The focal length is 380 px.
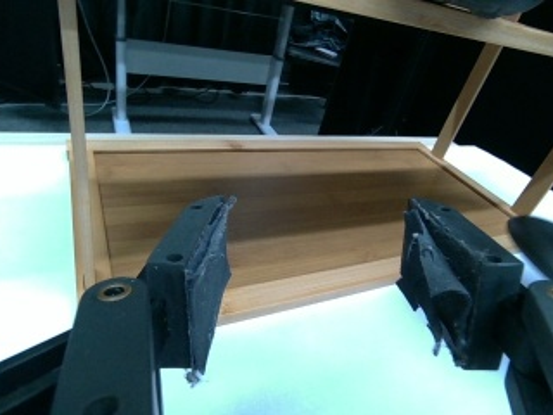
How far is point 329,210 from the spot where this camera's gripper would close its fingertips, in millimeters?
247

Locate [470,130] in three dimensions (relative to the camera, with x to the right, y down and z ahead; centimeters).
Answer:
(70.9, -28.0, 134.5)

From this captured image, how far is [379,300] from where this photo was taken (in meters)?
0.279

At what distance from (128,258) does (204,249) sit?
191 mm

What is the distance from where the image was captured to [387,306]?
275mm

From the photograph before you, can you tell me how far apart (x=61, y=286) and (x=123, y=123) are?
65.64 inches

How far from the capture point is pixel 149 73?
1.713m

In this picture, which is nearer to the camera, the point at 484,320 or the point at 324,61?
the point at 484,320

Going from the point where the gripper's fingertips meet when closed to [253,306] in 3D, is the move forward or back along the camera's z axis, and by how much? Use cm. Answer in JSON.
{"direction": "forward", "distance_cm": 12.5}

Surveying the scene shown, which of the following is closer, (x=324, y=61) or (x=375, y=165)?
(x=375, y=165)

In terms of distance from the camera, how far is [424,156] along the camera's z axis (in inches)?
20.76

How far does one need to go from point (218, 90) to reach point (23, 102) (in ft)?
3.466

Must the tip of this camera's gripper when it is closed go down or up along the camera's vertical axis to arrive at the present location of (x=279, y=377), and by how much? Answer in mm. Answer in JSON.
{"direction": "down", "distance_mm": 88}

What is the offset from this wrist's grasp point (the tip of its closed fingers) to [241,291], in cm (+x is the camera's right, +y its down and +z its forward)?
(-3.5, 4.7, 13.2)

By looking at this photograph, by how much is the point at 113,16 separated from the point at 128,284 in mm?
1842

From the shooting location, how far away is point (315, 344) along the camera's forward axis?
0.768 ft

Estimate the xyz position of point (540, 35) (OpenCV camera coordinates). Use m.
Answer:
(0.140, -0.091, 0.194)

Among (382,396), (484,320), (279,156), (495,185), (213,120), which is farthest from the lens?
(213,120)

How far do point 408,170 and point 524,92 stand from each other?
996 mm

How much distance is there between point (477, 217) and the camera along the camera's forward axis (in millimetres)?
410

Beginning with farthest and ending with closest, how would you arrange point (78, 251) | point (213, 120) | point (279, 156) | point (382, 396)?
1. point (213, 120)
2. point (279, 156)
3. point (78, 251)
4. point (382, 396)

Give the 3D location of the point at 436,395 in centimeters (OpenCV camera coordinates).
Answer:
(9.7, 11.3, 22.3)

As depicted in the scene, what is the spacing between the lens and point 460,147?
0.607m

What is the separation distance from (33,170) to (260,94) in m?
2.304

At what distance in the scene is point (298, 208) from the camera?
34.7 centimetres

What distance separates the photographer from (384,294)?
0.933 ft

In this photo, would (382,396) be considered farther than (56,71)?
No
